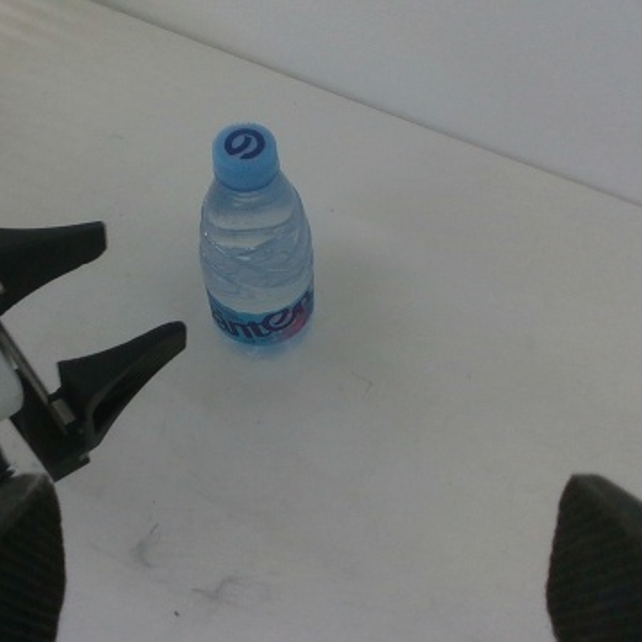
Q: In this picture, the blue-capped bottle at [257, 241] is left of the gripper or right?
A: left
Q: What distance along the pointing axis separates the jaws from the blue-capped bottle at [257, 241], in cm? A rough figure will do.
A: 29 cm
